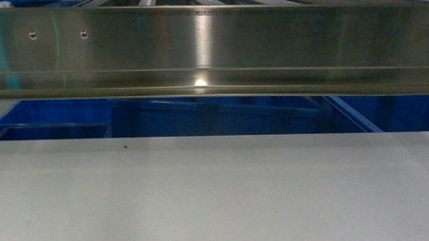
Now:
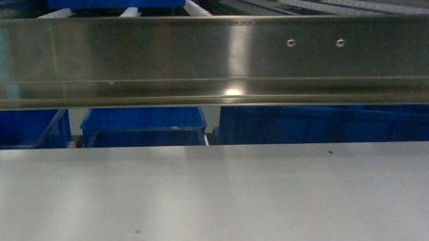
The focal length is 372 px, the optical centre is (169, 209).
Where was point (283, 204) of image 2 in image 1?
[42, 200]
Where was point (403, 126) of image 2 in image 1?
[275, 122]
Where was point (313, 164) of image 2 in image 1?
[103, 160]
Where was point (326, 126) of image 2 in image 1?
[194, 121]
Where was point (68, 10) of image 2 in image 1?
out of view
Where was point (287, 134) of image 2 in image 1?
[157, 130]
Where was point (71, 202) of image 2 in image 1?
out of view
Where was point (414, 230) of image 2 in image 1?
[158, 228]
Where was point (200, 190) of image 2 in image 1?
out of view
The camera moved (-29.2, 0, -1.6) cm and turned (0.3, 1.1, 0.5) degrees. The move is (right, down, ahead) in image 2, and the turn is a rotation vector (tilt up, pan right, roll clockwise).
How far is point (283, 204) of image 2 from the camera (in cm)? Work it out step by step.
In image 1: (42, 200)
Lens distortion: small
With the camera's turn undone = (42, 200) rotated by (-0.3, -1.1, -0.5) degrees = (34, 203)
Disparity in x = 34 − 283 = -249 px
Pixels from centre = 34 − 169 = -135 px
Depth = (focal length × move right − pixels from centre × move ahead) ÷ disparity = (372 × (-29.2) − (-135) × (-1.6)) ÷ (-249) = (-10862.4 − 216) ÷ (-249) = -11078.4 ÷ (-249) = 44.5 cm
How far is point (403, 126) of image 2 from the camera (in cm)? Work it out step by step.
In image 1: (275, 122)
Lens distortion: small
With the camera's turn undone = (275, 122) rotated by (-0.3, -1.1, -0.5) degrees = (266, 124)
Disparity in x = 266 − 403 = -137 px
Pixels from centre = 266 − 169 = 97 px
Depth = (focal length × move right − pixels from centre × move ahead) ÷ disparity = (372 × (-29.2) − 97 × (-1.6)) ÷ (-137) = (-10862.4 − (-155.2)) ÷ (-137) = -10707.2 ÷ (-137) = 78.2 cm
